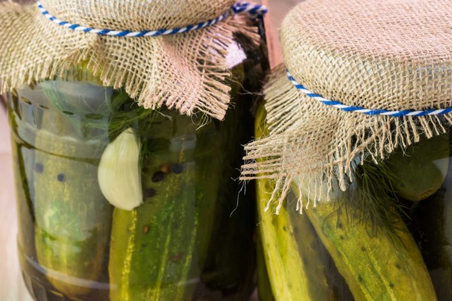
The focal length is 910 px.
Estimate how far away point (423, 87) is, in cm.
32.0
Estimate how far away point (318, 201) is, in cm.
34.7
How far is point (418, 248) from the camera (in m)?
0.349
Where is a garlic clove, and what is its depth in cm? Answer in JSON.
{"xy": [121, 172], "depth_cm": 37.0}
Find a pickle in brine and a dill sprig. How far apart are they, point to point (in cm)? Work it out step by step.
Pickle in brine: at (69, 207), depth ≈ 38.9 cm
Dill sprig: at (374, 200), depth ≈ 33.9 cm
Gap in the image plane ≈ 12.2 cm
Depth gap = 38.9 - 33.9 = 5.0 cm
Distance = sqrt(gap in the image plane^2 + depth gap^2) = sqrt(12.2^2 + 5.0^2) = 13.2 cm
